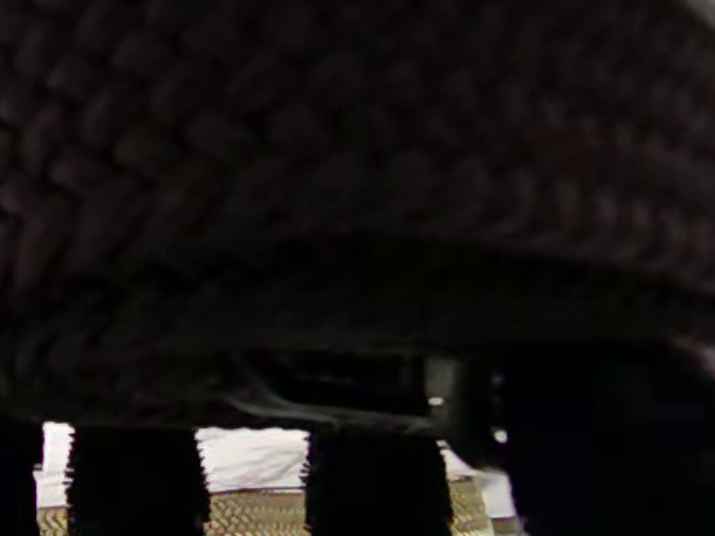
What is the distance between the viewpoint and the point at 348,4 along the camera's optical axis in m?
0.065

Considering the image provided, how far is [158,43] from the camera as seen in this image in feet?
0.202

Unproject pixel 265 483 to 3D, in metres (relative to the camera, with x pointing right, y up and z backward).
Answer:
(-0.041, -0.095, -0.394)

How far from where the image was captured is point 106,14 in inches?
2.45

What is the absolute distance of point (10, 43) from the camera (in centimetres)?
6.5

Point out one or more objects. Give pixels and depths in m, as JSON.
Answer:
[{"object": "coil", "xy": [338, 110], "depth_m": 0.063}]

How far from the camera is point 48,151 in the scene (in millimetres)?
62

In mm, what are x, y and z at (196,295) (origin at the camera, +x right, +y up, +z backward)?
(-11, -2, -63)

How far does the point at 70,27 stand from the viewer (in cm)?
6.3

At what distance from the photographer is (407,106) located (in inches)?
2.53

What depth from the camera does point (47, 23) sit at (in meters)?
0.063
